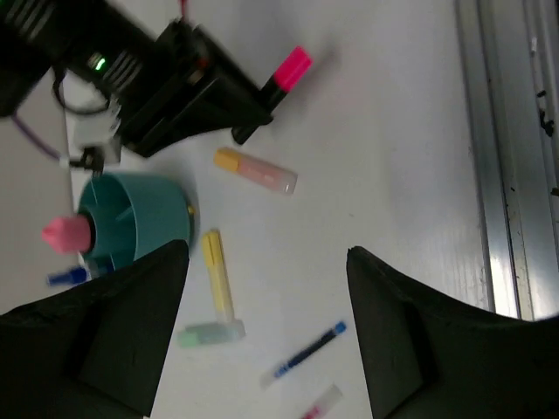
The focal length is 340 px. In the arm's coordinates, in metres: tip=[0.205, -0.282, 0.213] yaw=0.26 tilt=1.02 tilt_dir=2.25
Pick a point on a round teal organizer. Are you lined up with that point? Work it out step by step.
Round teal organizer: at (136, 211)
Spot straight below the gripper: (394, 233)
Error right in the picture ~ -0.260 m
Error up in the picture ~ 0.019 m
Picture right, in the arm's axes = (cos(yaw), sin(yaw)) = (cos(0.26), sin(0.26)) = (0.966, 0.257)
Picture up, in the arm's axes = (-sin(yaw), cos(yaw)) = (-0.257, 0.966)
Move = error right * picture right + error up * picture up = -0.260 * (0.966, 0.257) + 0.019 * (-0.257, 0.966) = (-0.256, -0.048) m
Goal = tip + move = (0.205, -0.282) + (-0.256, -0.048) = (-0.051, -0.330) m
Distance to move = sqrt((-0.256)**2 + (-0.048)**2) = 0.260 m
Lined up (within 0.02 m)? 0.260 >= 0.02, so no
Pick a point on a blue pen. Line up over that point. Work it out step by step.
Blue pen: at (338, 329)
Spot straight below the gripper: (394, 233)
Error right in the picture ~ -0.056 m
Error up in the picture ~ -0.099 m
Picture right, in the arm's axes = (cos(yaw), sin(yaw)) = (cos(0.26), sin(0.26)) = (0.966, 0.257)
Picture up, in the arm's axes = (-sin(yaw), cos(yaw)) = (-0.257, 0.966)
Move = error right * picture right + error up * picture up = -0.056 * (0.966, 0.257) + (-0.099) * (-0.257, 0.966) = (-0.029, -0.110) m
Goal = tip + move = (0.205, -0.282) + (-0.029, -0.110) = (0.176, -0.392) m
Distance to move = sqrt((-0.029)**2 + (-0.110)**2) = 0.114 m
Already lined up (within 0.02 m)? 0.114 >= 0.02, so no
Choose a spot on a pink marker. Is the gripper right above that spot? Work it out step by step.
Pink marker: at (66, 235)
Spot straight below the gripper: (394, 233)
Error right in the picture ~ -0.315 m
Error up in the picture ~ -0.007 m
Picture right, in the arm's axes = (cos(yaw), sin(yaw)) = (cos(0.26), sin(0.26)) = (0.966, 0.257)
Picture up, in the arm's axes = (-sin(yaw), cos(yaw)) = (-0.257, 0.966)
Move = error right * picture right + error up * picture up = -0.315 * (0.966, 0.257) + (-0.007) * (-0.257, 0.966) = (-0.302, -0.088) m
Goal = tip + move = (0.205, -0.282) + (-0.302, -0.088) = (-0.097, -0.370) m
Distance to move = sqrt((-0.302)**2 + (-0.088)**2) = 0.315 m
Lined up (within 0.02 m)? 0.315 >= 0.02, so no
